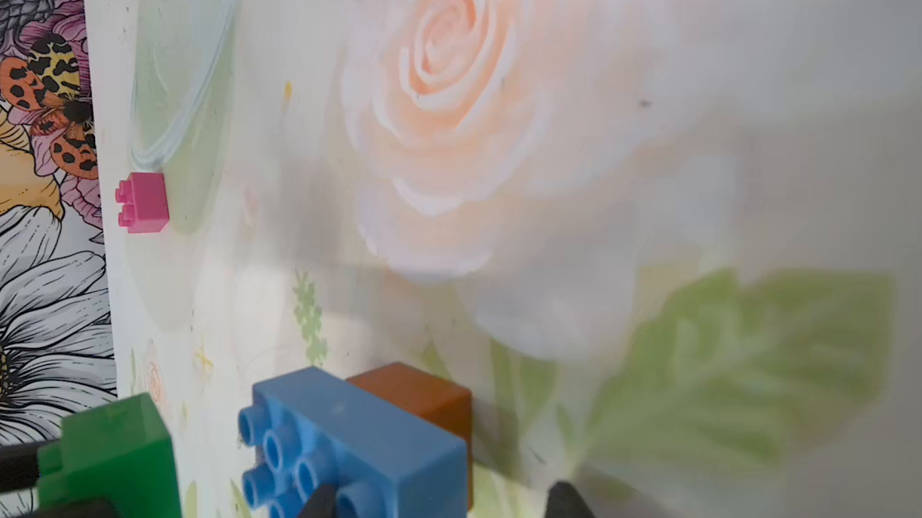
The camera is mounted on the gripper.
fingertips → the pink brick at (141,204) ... 297 millimetres
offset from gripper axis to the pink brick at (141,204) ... 200 millimetres left, then 31 millimetres down
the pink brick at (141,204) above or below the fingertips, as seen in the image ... above
